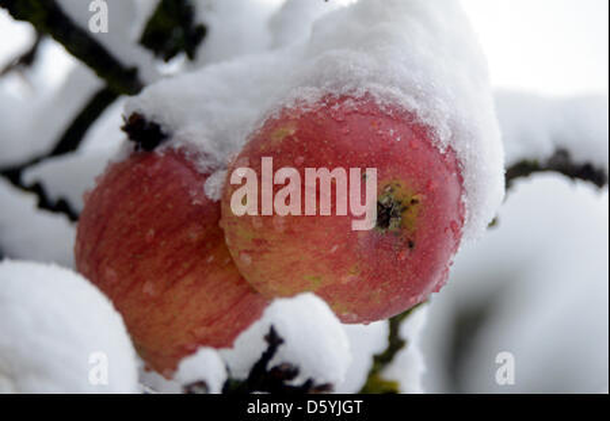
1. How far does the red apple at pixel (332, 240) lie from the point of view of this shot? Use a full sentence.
From the lens, the red apple at pixel (332, 240) is about 25.3 centimeters away.
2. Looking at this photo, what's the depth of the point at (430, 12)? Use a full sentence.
The point at (430, 12) has a depth from the camera of 27.3 centimeters.
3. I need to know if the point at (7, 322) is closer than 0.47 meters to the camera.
Yes
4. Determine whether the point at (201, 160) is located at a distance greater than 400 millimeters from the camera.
No
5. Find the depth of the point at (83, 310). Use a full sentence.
From the lens, the point at (83, 310) is about 20.8 centimeters away.
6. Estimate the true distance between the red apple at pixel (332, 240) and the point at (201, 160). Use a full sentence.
The distance of the red apple at pixel (332, 240) from the point at (201, 160) is about 6.2 centimeters.
